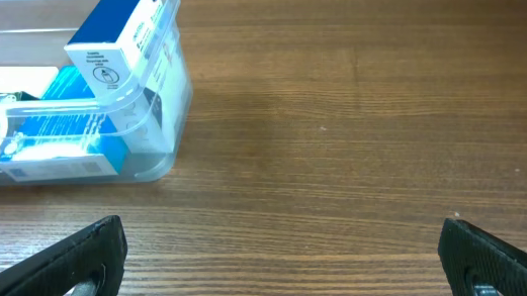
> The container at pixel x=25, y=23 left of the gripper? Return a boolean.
True
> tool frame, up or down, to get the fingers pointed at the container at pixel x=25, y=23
Up
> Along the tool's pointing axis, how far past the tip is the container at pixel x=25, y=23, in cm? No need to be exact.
20 cm
